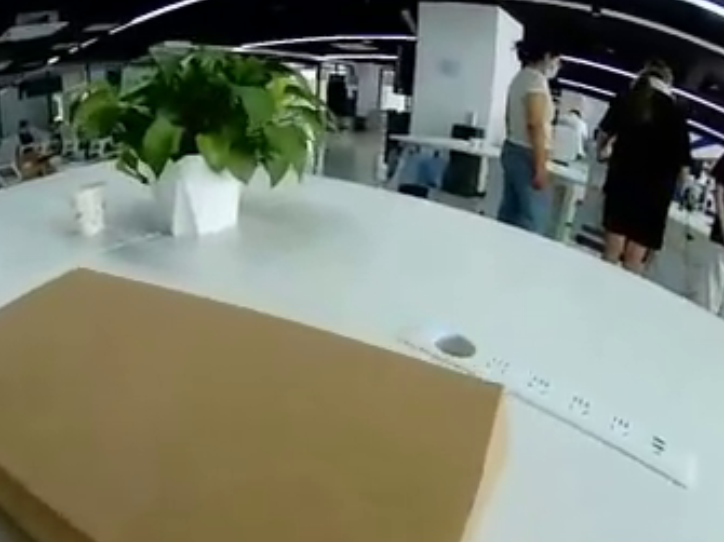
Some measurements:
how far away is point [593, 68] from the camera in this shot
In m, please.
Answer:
5.686 m.
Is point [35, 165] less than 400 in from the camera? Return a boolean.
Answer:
True
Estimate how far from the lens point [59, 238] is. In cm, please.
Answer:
65.7 cm.
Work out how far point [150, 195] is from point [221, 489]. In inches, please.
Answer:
38.2 in.
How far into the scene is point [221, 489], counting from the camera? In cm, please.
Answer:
12.1 cm.
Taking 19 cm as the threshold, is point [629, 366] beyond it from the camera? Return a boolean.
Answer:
True
